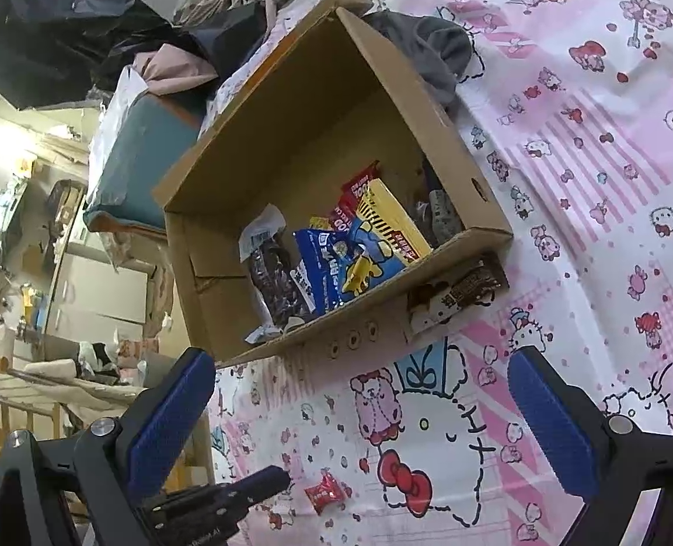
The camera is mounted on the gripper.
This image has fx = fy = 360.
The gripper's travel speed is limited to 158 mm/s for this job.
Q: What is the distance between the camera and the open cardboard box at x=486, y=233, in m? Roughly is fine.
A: 0.18
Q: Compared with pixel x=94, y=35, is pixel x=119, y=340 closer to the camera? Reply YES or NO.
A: NO.
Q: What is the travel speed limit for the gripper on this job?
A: 158 mm/s
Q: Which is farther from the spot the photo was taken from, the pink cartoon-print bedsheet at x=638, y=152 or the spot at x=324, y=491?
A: spot at x=324, y=491
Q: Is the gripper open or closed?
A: Open
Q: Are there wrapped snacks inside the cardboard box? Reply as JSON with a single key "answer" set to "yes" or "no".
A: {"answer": "yes"}
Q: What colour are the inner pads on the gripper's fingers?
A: Blue
